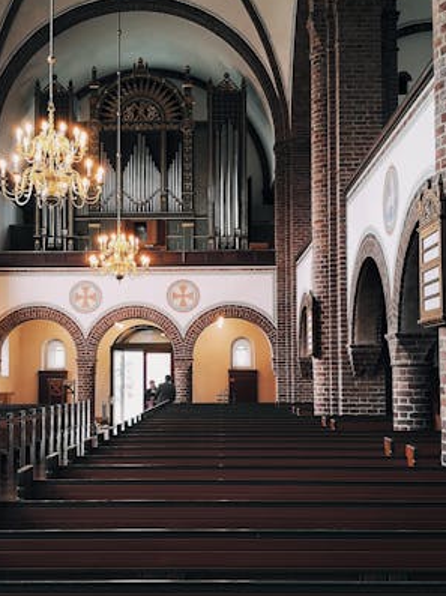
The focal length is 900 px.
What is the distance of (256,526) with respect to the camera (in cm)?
406

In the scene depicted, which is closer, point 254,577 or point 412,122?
point 254,577

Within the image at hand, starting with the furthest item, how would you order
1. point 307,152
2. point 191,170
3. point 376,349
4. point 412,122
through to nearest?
point 191,170, point 307,152, point 376,349, point 412,122

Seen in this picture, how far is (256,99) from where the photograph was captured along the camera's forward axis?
1039 inches

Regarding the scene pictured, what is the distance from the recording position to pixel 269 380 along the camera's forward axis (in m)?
27.3

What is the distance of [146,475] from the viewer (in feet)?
19.5

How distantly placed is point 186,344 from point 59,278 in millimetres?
3822

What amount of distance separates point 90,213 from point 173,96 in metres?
4.13

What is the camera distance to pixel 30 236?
25459 mm

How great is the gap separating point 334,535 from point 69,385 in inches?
937

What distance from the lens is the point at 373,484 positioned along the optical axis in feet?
16.5

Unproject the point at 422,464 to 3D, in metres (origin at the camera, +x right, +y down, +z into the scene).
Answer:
(1.52, 1.27, 6.85)

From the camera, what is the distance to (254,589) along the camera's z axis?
2.52 m

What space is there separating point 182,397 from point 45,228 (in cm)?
589

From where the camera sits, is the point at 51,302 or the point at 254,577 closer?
the point at 254,577

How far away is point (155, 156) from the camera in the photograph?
25899mm

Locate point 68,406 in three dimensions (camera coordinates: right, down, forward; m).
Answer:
(-3.67, 2.56, 21.14)

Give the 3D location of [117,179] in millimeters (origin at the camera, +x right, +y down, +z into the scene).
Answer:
(-2691, -3026, 23091)

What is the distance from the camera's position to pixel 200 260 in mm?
23919

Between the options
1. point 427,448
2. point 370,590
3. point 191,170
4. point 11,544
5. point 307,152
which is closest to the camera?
point 370,590

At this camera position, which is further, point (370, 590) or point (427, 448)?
point (427, 448)

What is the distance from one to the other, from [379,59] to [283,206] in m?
9.03

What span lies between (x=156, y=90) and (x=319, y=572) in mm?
23989
